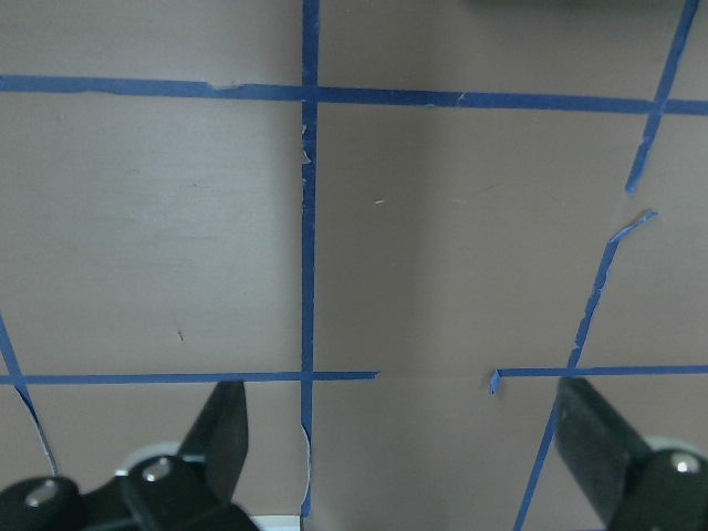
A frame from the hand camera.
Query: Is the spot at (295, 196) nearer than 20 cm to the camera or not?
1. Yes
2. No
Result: 2.
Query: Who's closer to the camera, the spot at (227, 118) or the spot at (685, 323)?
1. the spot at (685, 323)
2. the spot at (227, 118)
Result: 2.
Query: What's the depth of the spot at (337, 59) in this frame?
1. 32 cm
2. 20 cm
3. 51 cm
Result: 1.
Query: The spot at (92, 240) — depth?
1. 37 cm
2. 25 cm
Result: 1.
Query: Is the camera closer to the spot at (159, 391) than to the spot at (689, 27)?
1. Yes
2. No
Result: 2.
